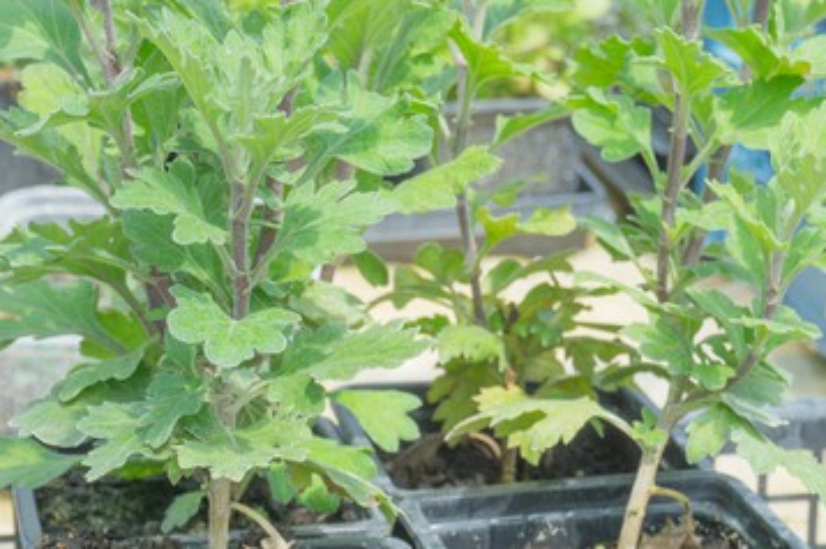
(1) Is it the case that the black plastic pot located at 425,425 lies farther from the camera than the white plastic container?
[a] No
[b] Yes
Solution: a
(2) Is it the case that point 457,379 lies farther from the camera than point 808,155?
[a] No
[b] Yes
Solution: b
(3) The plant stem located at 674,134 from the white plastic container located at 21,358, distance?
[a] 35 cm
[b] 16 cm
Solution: a
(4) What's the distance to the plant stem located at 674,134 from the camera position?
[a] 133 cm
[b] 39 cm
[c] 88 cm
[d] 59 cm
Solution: c
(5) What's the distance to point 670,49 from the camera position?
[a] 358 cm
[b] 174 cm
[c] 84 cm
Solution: c
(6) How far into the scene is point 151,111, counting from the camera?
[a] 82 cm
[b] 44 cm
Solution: a
